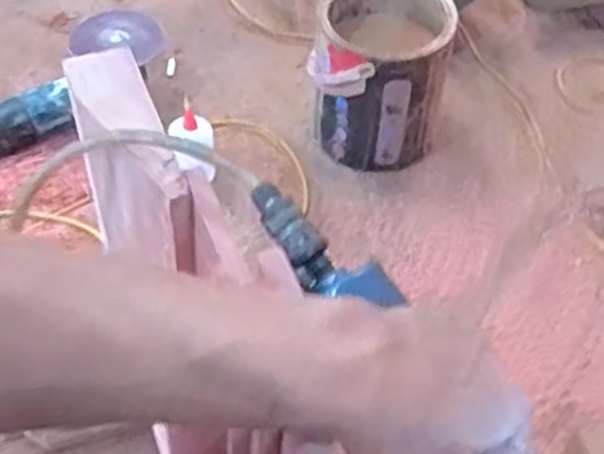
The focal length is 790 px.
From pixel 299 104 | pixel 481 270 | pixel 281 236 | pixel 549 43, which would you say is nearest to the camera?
pixel 281 236

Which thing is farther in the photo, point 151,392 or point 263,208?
point 263,208

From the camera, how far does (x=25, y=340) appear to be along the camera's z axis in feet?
0.968

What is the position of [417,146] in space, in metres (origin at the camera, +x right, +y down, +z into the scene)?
(0.152, -0.106, 1.038)

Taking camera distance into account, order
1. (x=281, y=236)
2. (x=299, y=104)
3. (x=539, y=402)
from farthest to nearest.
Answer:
(x=299, y=104), (x=539, y=402), (x=281, y=236)

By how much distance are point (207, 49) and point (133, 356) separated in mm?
1043

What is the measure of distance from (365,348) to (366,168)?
2.439ft

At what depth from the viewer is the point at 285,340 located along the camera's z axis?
1.022 feet

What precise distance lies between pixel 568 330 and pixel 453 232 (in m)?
0.188

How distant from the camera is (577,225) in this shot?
39.73 inches

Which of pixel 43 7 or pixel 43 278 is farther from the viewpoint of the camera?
pixel 43 7

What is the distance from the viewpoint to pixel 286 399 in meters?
0.306

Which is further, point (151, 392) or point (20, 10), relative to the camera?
point (20, 10)

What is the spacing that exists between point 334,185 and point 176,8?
1.660 ft

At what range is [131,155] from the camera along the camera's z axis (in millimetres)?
466

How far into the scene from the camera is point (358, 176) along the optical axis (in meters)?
1.047

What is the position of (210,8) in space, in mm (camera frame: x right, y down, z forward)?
(-151, -364, 1332)

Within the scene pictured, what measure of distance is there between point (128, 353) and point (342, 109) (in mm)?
726

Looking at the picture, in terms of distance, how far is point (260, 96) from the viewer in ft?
3.699

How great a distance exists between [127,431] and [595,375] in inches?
20.09

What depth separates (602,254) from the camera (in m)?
0.986

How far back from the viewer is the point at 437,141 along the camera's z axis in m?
1.091

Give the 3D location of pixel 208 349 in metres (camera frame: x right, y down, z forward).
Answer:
(-0.035, 0.047, 0.306)
